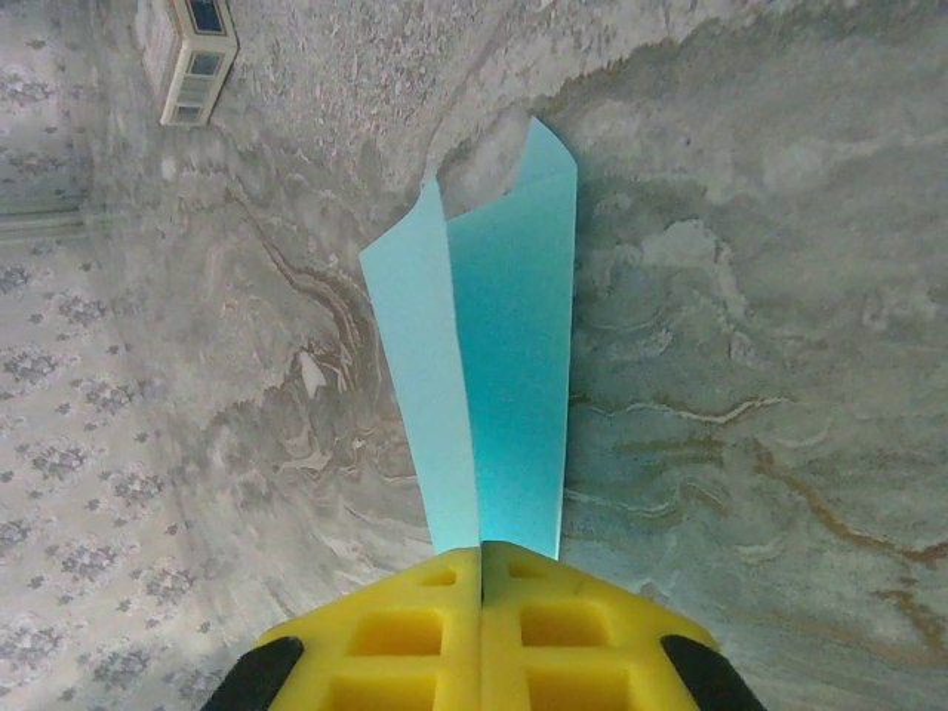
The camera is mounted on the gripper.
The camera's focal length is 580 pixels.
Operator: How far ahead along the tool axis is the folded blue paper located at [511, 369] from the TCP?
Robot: 4.1 centimeters or so.
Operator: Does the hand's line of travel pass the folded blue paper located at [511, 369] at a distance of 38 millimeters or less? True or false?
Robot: True.
